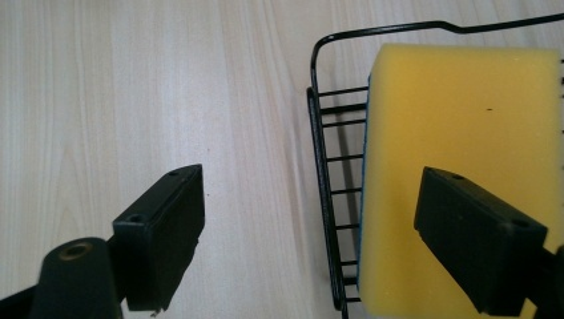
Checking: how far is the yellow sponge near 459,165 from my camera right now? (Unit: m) approximately 0.111 m
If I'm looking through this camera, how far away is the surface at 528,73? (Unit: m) approximately 0.113 m
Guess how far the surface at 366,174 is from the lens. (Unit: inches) approximately 5.0 in
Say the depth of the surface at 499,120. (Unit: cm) approximately 11.2 cm
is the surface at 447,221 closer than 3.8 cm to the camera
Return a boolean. false
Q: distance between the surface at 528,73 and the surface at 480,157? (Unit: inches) approximately 1.5 in
